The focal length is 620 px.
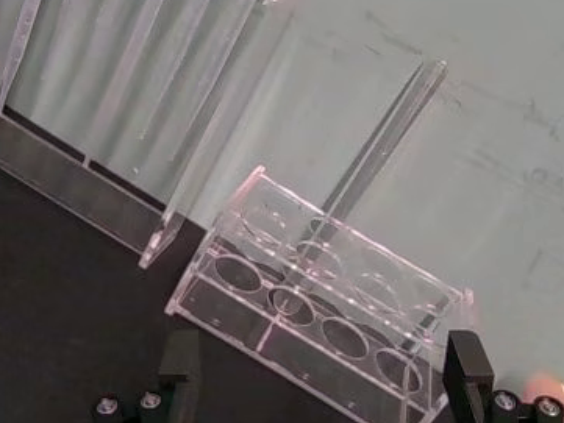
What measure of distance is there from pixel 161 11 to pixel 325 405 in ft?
0.830

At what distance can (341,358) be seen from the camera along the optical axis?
357 millimetres

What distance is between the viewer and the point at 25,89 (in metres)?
0.423

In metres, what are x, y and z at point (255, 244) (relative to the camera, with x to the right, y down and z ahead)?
(-0.017, 0.021, 0.403)

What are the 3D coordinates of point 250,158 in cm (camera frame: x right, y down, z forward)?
(-2.0, -3.5, 40.5)

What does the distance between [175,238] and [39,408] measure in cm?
15.8

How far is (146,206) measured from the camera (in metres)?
0.410

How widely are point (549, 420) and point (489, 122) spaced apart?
0.247 m

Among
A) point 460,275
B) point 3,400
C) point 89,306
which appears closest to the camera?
point 3,400

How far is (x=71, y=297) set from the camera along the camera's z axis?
0.320 meters

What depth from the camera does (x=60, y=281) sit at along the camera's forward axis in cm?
32.5

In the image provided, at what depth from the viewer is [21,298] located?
11.98 inches

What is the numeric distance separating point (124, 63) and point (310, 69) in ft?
0.404

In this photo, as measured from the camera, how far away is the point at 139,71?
39.6 cm

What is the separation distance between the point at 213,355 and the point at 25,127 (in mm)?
212

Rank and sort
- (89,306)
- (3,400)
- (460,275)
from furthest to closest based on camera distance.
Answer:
(460,275) > (89,306) > (3,400)

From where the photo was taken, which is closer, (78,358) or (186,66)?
(78,358)

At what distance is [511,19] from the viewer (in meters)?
0.331

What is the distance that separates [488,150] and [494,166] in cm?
1.1

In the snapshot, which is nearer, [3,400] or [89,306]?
[3,400]

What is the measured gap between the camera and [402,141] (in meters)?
0.374

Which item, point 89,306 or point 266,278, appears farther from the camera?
point 266,278

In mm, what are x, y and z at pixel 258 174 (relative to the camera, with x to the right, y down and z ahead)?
(-14, -23, 372)
